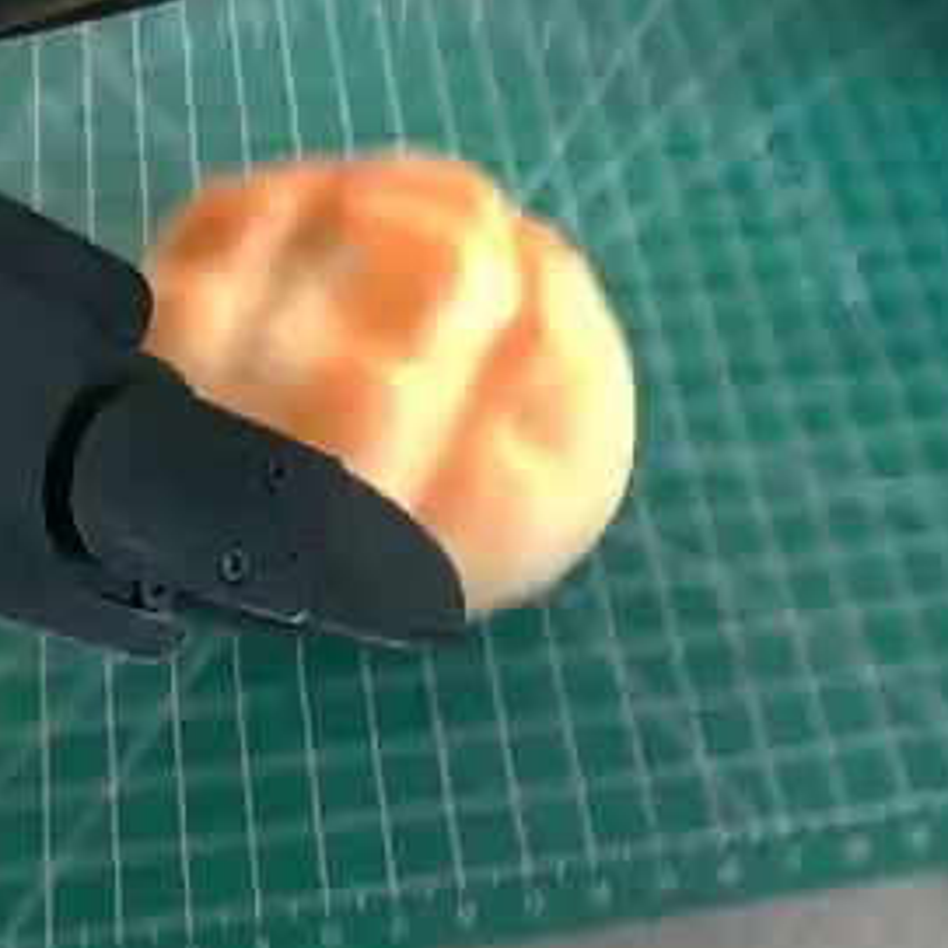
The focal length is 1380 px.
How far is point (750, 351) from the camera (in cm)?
24.1
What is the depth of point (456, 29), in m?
0.27
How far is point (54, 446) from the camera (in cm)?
9.3
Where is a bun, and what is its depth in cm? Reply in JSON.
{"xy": [404, 362], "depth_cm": 17.7}
